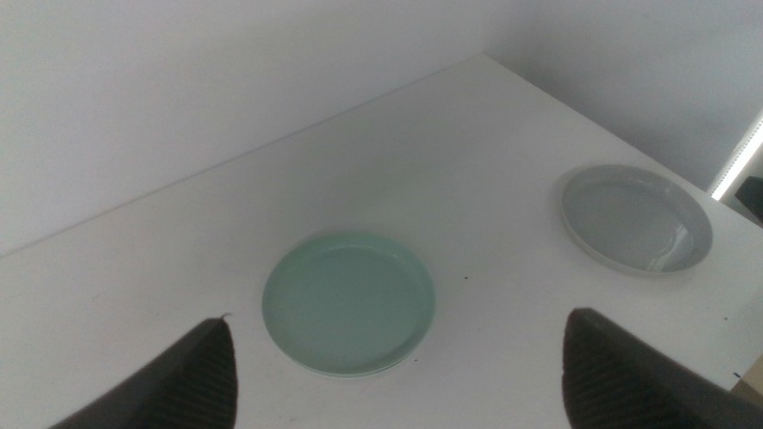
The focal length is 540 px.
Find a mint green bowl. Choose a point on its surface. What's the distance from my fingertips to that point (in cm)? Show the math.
Where the fingertips would meet: pixel (404, 346), depth ≈ 11.9 cm
Mint green bowl: pixel (348, 297), depth ≈ 59.5 cm
Ahead = object depth − fingertip depth = 59.5 − 11.9 = 47.6 cm
Right of the fingertips ≈ -4.6 cm
Down from the fingertips ≈ 6.0 cm
Straight-line distance = √(ahead² + right² + down²) = √(47.6² + (-4.6)² + 6.0²) = 48.2 cm
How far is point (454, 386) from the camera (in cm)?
53.5
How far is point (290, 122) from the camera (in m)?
0.774
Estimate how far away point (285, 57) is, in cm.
70.1
